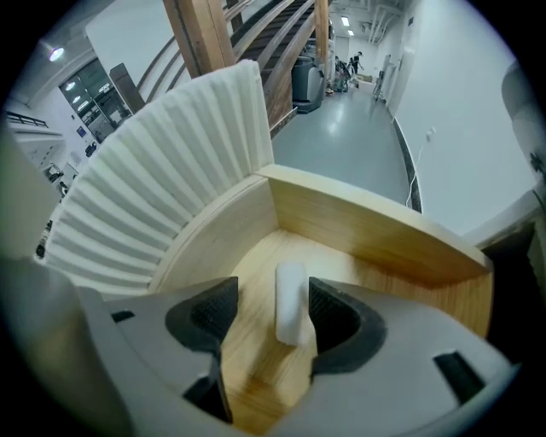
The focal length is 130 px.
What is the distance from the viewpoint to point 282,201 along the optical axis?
0.392 ft

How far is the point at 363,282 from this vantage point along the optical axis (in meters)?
0.13

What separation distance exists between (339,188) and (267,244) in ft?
0.42

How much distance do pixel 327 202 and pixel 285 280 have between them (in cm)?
9.2

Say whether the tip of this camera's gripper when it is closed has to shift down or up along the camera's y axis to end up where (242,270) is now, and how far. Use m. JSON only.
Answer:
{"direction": "down", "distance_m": 0.023}

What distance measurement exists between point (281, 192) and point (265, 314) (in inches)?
5.72

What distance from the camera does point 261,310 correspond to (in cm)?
14.0

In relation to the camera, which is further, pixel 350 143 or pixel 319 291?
pixel 350 143

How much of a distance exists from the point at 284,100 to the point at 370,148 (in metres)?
0.97

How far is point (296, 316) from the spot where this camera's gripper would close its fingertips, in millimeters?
58

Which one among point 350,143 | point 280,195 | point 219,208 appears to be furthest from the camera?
point 350,143

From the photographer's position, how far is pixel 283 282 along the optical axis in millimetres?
130

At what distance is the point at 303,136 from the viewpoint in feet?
3.70

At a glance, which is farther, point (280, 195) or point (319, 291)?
point (280, 195)

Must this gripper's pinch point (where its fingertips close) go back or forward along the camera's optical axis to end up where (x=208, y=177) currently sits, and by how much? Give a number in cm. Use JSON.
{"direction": "back", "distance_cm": 2.7}

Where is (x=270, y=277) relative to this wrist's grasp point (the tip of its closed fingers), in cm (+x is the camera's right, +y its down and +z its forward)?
(0.5, 2.7, 5.2)

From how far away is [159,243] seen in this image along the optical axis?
74 millimetres

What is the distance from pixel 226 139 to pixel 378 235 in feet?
0.44

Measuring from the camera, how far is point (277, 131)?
3.866 ft

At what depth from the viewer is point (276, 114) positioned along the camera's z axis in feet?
3.45

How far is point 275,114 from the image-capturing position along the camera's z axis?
1.03 metres

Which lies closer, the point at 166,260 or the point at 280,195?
the point at 166,260

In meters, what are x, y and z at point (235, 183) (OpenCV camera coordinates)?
(-0.030, -0.026, 0.099)

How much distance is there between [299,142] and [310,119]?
0.53 metres

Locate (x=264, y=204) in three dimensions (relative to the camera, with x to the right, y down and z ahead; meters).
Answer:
(-0.008, -0.012, 0.123)

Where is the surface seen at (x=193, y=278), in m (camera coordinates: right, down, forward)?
(-0.072, 0.056, 0.100)

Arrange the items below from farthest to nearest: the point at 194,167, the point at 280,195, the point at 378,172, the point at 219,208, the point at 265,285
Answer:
the point at 378,172, the point at 265,285, the point at 280,195, the point at 219,208, the point at 194,167
